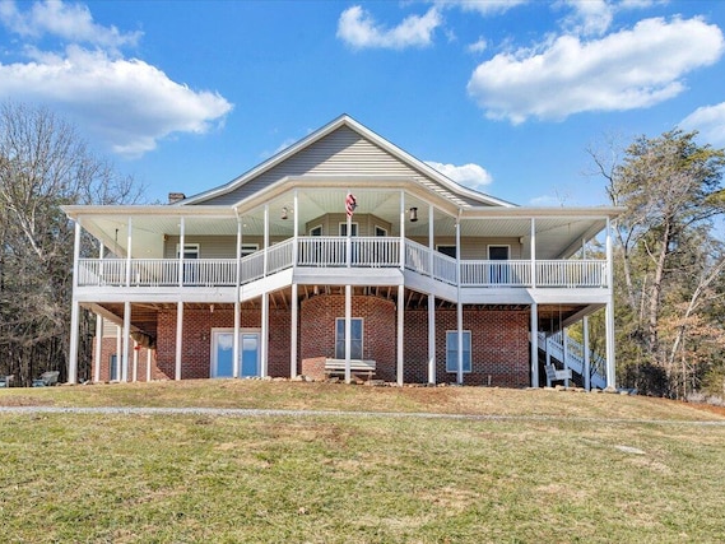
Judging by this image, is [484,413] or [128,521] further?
[484,413]

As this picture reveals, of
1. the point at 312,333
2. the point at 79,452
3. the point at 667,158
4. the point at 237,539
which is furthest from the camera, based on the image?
the point at 667,158

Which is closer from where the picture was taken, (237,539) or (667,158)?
(237,539)

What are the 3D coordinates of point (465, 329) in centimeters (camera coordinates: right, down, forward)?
(327, 181, 2339)

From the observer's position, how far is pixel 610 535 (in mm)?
8057

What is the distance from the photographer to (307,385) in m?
18.0

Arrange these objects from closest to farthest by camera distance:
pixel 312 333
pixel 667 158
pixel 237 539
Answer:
pixel 237 539, pixel 312 333, pixel 667 158

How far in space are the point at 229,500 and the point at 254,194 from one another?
46.1ft

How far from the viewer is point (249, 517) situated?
810 centimetres

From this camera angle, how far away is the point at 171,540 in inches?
291

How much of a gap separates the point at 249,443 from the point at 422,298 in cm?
1181

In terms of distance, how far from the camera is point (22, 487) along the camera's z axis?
8836 millimetres

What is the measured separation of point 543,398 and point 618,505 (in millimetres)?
9201

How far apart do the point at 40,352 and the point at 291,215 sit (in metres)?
20.5

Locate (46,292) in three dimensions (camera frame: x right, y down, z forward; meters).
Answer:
(-13.43, 0.87, 31.25)

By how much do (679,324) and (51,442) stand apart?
25589mm

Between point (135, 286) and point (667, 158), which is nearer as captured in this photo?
point (135, 286)

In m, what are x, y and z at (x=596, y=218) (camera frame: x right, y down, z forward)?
(7.00, -1.60, 22.11)

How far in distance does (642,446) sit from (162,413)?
8673 mm

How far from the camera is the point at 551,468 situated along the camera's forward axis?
1075 cm

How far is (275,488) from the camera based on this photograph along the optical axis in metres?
9.12

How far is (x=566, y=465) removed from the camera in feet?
36.0

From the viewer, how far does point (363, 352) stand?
69.2 feet
